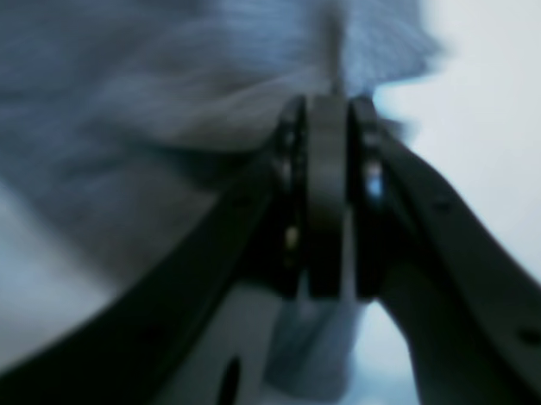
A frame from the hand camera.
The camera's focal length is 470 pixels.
Depth of pixel [457, 237] from the viewer, in cm?
Answer:
7.0 centimetres.
Quick sanity check: pixel [380, 369] more than 59 centimetres out from the camera? Write 1 for yes and 0 for no.
Answer:
0
Any idea how far pixel [393, 395] is from pixel [457, 237], in cm?
Answer:
19.6 centimetres.
